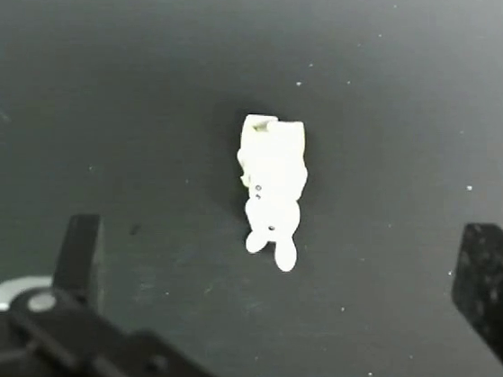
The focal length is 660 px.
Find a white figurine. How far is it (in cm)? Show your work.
Pixel: (269, 157)
Endpoints: (271, 116), (271, 241)
Size in pixels = 241 - 116 = 125 px
Real size ≈ 7.9 cm
Distance from the camera = focal length · real size / size in pixels = 660 · 7.9 / 125 = 41.7 cm
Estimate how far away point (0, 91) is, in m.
0.44
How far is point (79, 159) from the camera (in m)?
0.45
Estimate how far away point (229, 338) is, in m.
0.48
